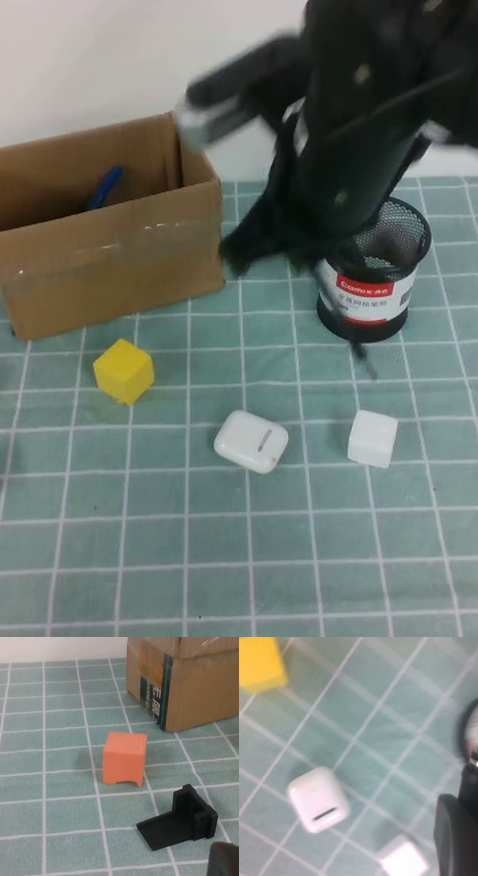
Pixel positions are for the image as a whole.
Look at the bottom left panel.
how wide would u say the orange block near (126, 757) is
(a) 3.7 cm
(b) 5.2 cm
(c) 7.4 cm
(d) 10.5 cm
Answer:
a
